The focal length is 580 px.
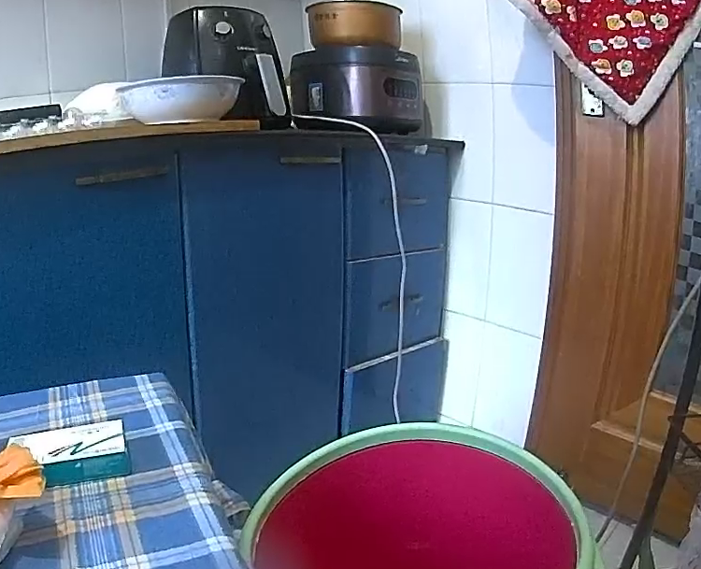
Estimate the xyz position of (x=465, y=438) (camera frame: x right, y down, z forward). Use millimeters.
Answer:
(97, 120, 451)

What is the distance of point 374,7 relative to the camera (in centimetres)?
122.3

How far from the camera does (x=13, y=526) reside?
0.852 feet

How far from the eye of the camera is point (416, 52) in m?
1.429

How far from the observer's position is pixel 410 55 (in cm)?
127.8

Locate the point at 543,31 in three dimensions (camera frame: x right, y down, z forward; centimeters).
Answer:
(40.5, -51.6, 102.9)

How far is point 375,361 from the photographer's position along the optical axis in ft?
4.356

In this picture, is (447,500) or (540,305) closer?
(447,500)

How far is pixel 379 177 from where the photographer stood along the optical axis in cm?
123.4

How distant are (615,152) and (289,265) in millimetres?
724

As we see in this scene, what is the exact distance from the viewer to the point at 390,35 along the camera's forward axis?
1.268 m

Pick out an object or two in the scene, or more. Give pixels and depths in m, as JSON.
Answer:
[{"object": "wooden door", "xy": [643, 253], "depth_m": 1.100}, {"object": "green-white box", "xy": [78, 451], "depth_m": 0.345}]

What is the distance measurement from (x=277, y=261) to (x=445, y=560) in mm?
688

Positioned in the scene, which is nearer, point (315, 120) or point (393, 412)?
point (315, 120)

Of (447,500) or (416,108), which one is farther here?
(416,108)

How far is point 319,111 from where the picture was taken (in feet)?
4.203

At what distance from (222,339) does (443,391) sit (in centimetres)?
78.6

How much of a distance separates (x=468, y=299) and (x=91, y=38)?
3.699ft
